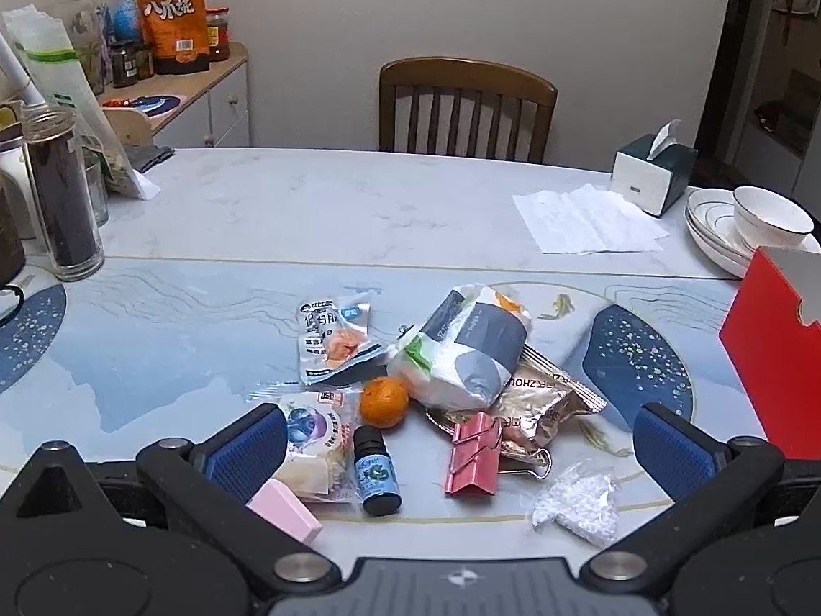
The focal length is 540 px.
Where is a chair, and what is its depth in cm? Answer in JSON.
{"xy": [467, 108], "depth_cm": 136.2}
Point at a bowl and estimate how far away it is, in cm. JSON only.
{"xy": [762, 223], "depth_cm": 55.3}
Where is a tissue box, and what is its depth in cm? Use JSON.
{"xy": [653, 169], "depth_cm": 68.2}
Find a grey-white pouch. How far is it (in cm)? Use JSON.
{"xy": [470, 346], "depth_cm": 37.2}
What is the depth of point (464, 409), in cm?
36.1
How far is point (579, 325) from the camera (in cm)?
49.9
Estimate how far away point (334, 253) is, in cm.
55.2
